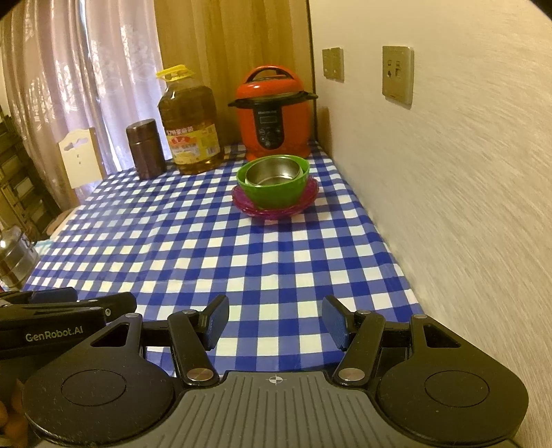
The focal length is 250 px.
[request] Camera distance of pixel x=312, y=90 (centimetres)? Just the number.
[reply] 79.6
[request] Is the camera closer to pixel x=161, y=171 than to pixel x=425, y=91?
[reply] no
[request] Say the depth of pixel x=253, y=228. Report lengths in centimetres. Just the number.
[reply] 52.1
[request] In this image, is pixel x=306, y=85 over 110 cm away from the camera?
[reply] no
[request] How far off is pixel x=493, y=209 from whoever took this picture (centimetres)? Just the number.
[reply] 17.9
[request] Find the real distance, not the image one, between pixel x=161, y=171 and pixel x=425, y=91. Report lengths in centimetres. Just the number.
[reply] 82.2
